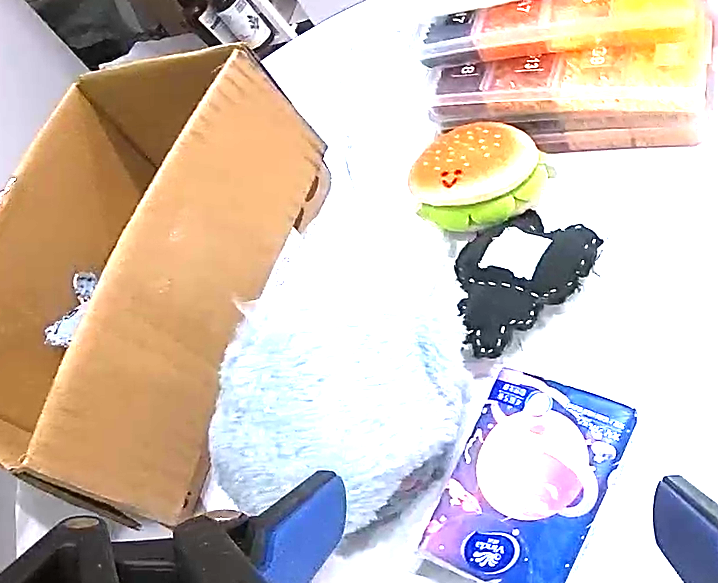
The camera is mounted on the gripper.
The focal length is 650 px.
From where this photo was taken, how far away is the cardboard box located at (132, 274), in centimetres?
24.6

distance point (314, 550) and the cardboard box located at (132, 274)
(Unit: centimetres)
16.3

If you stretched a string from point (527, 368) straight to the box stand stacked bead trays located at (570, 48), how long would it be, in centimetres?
13.9

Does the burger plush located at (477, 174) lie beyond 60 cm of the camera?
no

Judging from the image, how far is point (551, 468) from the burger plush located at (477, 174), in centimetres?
12.4

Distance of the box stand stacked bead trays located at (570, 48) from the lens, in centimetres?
25.8

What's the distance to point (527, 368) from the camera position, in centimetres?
24.5

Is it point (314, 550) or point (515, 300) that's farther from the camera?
point (515, 300)

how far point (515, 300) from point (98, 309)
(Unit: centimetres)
15.9

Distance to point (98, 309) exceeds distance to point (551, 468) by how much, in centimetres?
3.8

